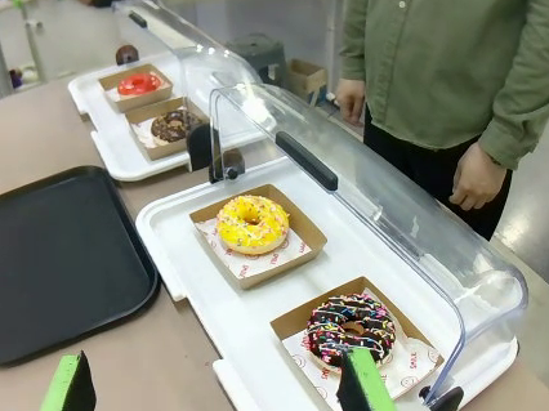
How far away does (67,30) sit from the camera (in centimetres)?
280.2

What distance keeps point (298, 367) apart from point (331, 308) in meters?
0.073

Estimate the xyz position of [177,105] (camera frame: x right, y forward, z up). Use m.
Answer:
(-0.196, 0.920, 0.205)

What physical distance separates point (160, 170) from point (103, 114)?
27.8 cm

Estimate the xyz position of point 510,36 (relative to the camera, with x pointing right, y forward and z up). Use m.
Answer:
(0.352, 0.599, 0.249)

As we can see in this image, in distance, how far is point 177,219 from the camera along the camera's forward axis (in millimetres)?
649

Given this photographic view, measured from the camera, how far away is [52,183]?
2.393 ft

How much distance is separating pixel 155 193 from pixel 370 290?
0.366 metres

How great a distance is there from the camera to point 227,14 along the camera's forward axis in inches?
96.16

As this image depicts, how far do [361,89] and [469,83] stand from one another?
259mm

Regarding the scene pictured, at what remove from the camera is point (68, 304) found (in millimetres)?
539

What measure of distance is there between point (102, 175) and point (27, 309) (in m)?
0.281

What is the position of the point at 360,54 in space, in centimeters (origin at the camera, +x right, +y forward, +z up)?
(16.8, 86.2, 29.1)

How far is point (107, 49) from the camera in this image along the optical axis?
114.93 inches

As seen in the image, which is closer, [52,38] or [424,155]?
[424,155]

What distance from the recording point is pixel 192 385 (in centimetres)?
46.3

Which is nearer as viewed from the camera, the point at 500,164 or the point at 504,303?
the point at 504,303

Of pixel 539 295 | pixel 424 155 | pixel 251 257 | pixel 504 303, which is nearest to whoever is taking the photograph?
pixel 504 303

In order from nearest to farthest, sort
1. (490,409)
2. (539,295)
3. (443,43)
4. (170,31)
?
(490,409) < (443,43) < (170,31) < (539,295)

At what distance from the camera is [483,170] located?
2.191 ft

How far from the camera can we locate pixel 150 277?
576 millimetres

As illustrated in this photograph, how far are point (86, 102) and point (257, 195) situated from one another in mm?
515

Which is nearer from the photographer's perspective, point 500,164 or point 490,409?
point 490,409
